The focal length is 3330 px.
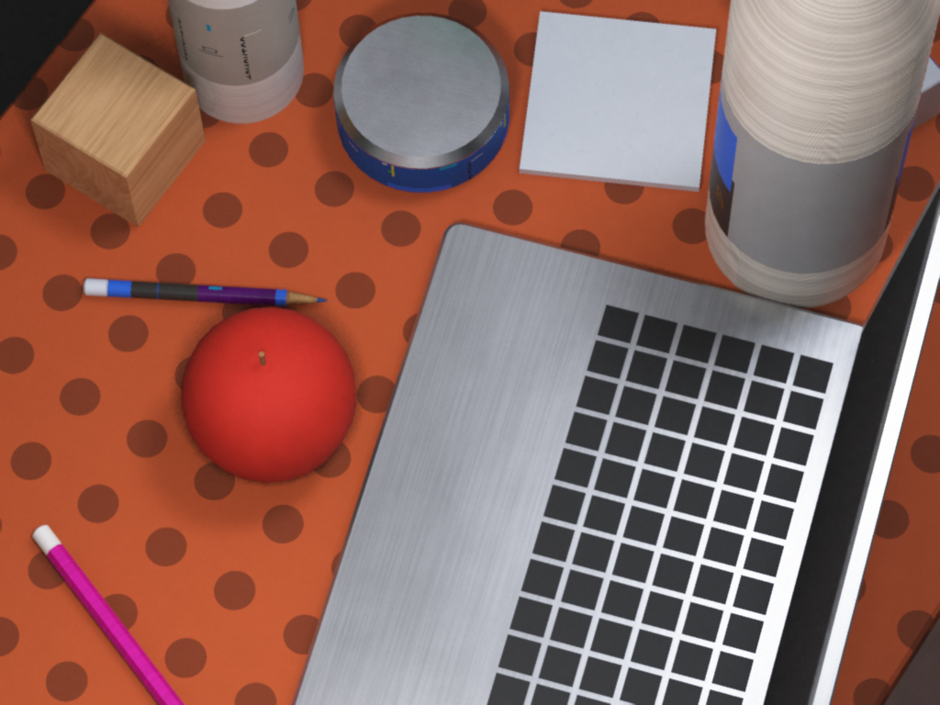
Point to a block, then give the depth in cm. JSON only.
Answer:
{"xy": [118, 129], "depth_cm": 157.4}

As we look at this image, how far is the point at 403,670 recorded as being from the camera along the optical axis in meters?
1.51

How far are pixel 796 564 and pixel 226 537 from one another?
0.27 m

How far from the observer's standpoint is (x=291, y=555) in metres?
1.55

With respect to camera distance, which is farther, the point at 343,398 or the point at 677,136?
the point at 677,136

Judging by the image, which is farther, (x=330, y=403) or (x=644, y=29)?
(x=644, y=29)

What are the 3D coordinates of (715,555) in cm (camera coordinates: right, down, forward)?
(11.3, 9.4, 153.1)

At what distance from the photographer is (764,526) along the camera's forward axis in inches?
60.49

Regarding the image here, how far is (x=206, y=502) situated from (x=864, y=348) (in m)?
0.32

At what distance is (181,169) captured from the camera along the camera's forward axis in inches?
63.94

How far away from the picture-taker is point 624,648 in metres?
1.51

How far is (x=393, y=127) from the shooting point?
5.236ft

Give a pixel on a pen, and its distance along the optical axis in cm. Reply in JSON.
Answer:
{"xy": [195, 293], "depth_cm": 159.3}

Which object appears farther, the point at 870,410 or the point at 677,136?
the point at 677,136

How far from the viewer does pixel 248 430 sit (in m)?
1.50

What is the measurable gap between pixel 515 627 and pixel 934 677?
74.6 cm

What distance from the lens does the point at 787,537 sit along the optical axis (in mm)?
1535

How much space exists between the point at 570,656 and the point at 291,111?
0.32 meters

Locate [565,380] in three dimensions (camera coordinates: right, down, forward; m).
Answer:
(0.045, 0.013, 1.568)
